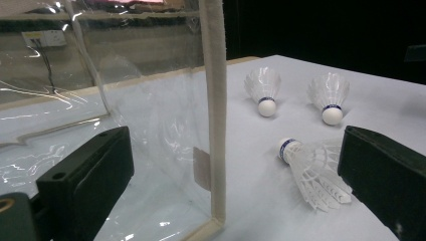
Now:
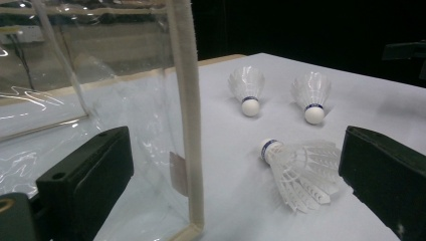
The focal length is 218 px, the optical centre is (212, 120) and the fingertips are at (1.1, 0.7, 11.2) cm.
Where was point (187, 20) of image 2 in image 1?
[218, 19]
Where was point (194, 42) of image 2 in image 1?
[224, 40]
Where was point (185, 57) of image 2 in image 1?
[215, 54]
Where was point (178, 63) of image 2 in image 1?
[207, 60]
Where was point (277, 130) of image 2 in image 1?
[295, 130]
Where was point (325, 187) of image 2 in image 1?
[345, 186]
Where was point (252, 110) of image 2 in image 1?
[269, 111]
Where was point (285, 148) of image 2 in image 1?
[305, 147]
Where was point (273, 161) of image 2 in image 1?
[292, 159]
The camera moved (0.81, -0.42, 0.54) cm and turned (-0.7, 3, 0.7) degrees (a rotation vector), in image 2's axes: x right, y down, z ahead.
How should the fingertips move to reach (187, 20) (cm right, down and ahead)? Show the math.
In image 1: (218, 19)
Lens distortion: small
With the camera's turn undone = (218, 19) rotated by (0.7, -3, -0.7) degrees = (205, 16)
Shift in x = 205 − 187 = 18 px
Pixels from centre = 205 − 212 = -7 px
Depth = (focal length × move right − pixels from centre × move ahead) ÷ shift = (218 × 0.81 − (-7) × 0.54) ÷ 18 = (176.58 − (-3.78)) ÷ 18 = 180.36 ÷ 18 = 10.0 cm
Right of the camera = (x − centre x) × depth ÷ focal length = (187 − 212) × 10.0 ÷ 218 = -1.1 cm
Down from the camera = (y − centre y) × depth ÷ focal length = (20 − 120) × 10.0 ÷ 218 = -4.6 cm
Offset = (right, down, depth) − fingertips = (-1.1, -4.6, 10.0) − (1.1, 0.7, 11.2) = (-2.2, -5.3, -1.2) cm
Between the fingers? no
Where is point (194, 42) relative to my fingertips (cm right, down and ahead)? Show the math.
In image 1: (224, 40)
Lens distortion: small
With the camera's turn undone = (224, 40) rotated by (0.7, -3, -0.7) degrees = (212, 37)
Shift in x = 212 − 194 = 18 px
Pixels from centre = 212 − 212 = 0 px
Depth = (focal length × move right − pixels from centre × move ahead) ÷ shift = (218 × 0.81 − 0 × 0.54) ÷ 18 = (176.58 − 0) ÷ 18 = 176.58 ÷ 18 = 9.8 cm
Right of the camera = (x − centre x) × depth ÷ focal length = (194 − 212) × 9.8 ÷ 218 = -0.8 cm
Down from the camera = (y − centre y) × depth ÷ focal length = (42 − 120) × 9.8 ÷ 218 = -3.5 cm
Offset = (right, down, depth) − fingertips = (-0.8, -3.5, 9.8) − (1.1, 0.7, 11.2) = (-1.9, -4.2, -1.4) cm
Between the fingers? no
